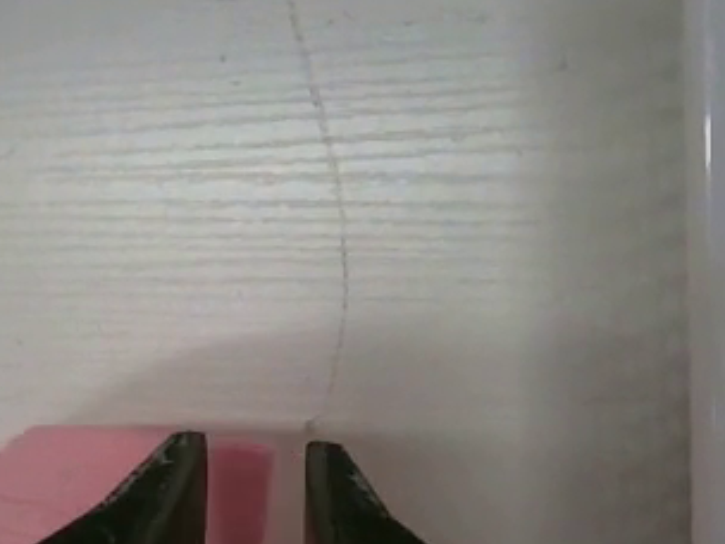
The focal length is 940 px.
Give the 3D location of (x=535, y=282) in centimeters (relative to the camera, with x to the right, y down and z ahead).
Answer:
(4.5, 0.3, 25.0)

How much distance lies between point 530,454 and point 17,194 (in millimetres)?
156

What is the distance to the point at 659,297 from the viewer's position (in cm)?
24.8

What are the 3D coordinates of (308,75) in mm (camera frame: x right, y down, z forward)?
(-15, -51, 251)

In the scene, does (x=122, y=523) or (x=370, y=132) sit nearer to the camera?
(x=122, y=523)

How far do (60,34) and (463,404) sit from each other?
147 millimetres

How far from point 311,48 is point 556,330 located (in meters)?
0.098

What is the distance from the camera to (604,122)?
249 millimetres

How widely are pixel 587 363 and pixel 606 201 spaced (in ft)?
0.139

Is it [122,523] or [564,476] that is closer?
[122,523]

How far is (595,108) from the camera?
250 mm

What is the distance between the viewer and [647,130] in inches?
9.81

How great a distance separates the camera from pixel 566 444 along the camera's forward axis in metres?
0.249

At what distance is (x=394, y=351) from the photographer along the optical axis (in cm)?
25.0

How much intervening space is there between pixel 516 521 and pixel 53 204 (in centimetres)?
15.2

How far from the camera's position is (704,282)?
174mm

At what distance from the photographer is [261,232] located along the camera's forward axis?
251 millimetres

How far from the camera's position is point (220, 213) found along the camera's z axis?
0.252 m

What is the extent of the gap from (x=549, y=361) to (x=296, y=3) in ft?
0.377

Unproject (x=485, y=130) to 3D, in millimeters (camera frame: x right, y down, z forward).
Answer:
(31, -36, 250)

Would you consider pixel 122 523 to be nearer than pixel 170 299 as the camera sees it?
Yes
